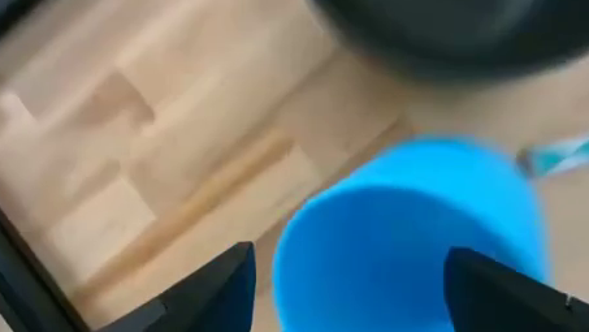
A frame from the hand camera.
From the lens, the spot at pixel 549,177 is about 8.1 in away.
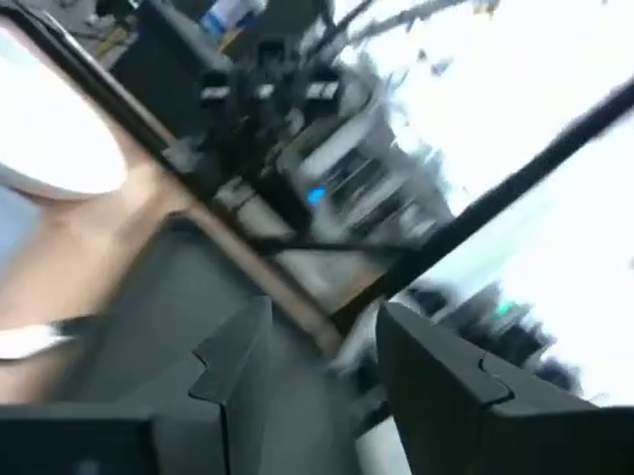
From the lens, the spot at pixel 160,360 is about 11.9 in away.
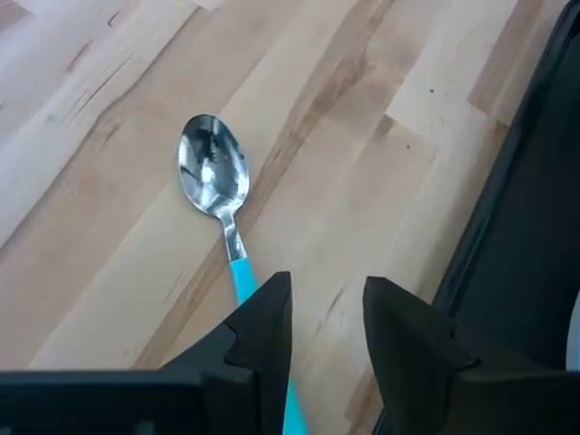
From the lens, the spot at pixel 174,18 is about 10.2 in away.
